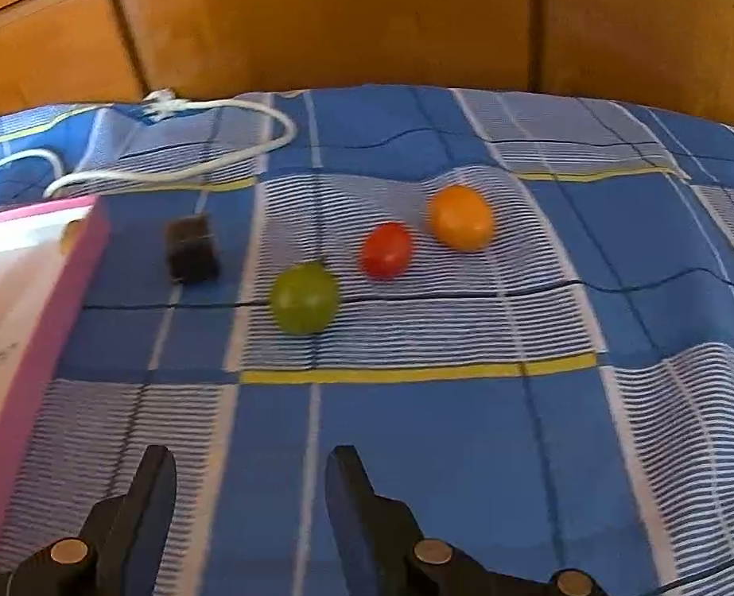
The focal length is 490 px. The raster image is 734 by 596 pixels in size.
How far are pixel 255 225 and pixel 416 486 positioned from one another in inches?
7.23

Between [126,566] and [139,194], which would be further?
[139,194]

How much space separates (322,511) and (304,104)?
340 mm

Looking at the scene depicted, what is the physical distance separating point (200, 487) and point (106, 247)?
181mm

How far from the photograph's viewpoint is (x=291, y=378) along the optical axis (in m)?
0.208

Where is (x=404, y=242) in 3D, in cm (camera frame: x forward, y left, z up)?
(24.5, -1.9, 2.7)

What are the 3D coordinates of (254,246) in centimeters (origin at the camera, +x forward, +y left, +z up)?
(27.3, 6.4, 3.0)

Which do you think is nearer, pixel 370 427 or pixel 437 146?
pixel 370 427

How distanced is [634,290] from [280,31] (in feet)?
1.173

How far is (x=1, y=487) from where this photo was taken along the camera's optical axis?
145 mm

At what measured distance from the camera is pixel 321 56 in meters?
0.419

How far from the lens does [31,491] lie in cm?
15.7

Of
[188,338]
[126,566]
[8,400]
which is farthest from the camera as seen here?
[188,338]

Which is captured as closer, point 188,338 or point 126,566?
point 126,566

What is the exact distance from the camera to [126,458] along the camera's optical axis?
0.575ft

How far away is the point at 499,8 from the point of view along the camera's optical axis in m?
0.394

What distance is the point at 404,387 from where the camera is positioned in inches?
8.04

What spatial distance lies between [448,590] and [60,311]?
22.6cm

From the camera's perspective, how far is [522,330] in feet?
0.739

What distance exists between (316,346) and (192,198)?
0.152 m

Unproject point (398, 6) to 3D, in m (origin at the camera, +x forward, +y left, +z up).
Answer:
(0.391, -0.043, 0.263)

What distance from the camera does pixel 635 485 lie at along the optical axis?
0.540 ft

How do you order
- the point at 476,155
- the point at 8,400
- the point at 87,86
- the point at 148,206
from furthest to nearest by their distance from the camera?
the point at 87,86 > the point at 476,155 > the point at 148,206 > the point at 8,400
